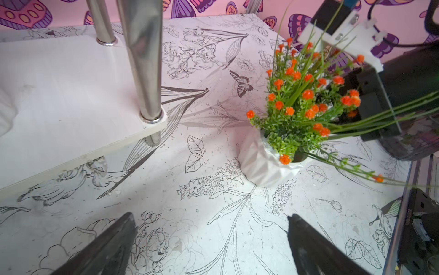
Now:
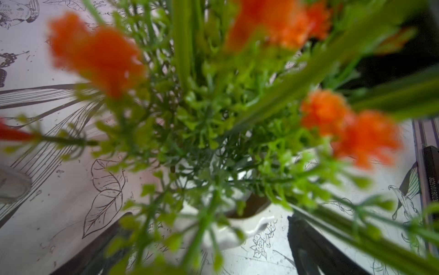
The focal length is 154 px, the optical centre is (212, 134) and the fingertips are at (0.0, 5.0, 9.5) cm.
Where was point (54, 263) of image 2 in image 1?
[173, 180]
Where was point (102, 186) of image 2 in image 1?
[193, 150]
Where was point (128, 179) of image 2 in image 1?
[206, 151]
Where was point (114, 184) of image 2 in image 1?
[199, 151]
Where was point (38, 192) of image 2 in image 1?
[163, 145]
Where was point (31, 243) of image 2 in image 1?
[163, 168]
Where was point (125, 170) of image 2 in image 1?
[205, 145]
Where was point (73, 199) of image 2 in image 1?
[180, 153]
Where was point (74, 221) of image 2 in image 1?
[180, 164]
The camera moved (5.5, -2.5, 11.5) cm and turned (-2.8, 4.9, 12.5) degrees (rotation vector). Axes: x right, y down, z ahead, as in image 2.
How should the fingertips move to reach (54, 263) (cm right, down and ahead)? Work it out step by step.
Match in image 1: (173, 180)
Lens distortion: small
Corrected for the turn = (173, 180) rotated by (2.8, -4.9, -12.5) degrees = (170, 182)
Shift in x = 170 - 54 = 116 px
Pixels from centre = 170 - 212 = -42 px
Depth = (focal length × move right - pixels from centre × move ahead) / shift = (154 × 5.5 - (-42) × 11.5) / 116 = (847 - (-483)) / 116 = 1330 / 116 = 11.5 cm
Right of the camera ≈ -11.8 cm
Down from the camera ≈ 9.0 cm
From the fingertips = (right, down, depth) - fingertips = (-11.8, 9.0, 11.5) - (0.0, 5.0, 9.5) = (-11.8, 4.0, 2.0) cm
If I closed now, would that point be between the fingertips? no
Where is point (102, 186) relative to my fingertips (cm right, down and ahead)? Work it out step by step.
Match in image 1: (193, 150)
Lens distortion: small
Corrected for the turn = (193, 150) rotated by (2.8, -4.9, -12.5) degrees = (183, 148)
Shift in x = 183 - 102 = 81 px
Pixels from centre = 183 - 212 = -29 px
Depth = (focal length × move right - pixels from centre × move ahead) / shift = (154 × 5.5 - (-29) × 11.5) / 81 = (847 - (-333.5)) / 81 = 1180.5 / 81 = 14.6 cm
Right of the camera ≈ -10.4 cm
Down from the camera ≈ 4.6 cm
From the fingertips = (right, down, depth) - fingertips = (-10.4, 4.6, 14.6) - (0.0, 5.0, 9.5) = (-10.4, -0.4, 5.1) cm
If I closed now, would that point be between the fingertips? no
